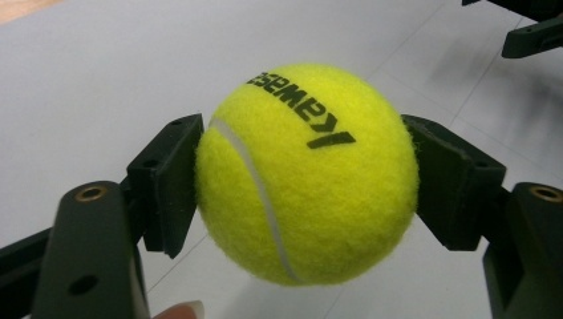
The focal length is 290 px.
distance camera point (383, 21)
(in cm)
Somewhere near 36.5cm.
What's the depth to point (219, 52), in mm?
I'd say 295mm.
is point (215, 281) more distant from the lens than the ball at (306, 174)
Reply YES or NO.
YES
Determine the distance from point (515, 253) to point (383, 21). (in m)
Best guess: 0.364m.
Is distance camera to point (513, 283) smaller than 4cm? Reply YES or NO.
NO
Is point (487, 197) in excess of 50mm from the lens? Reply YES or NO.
YES
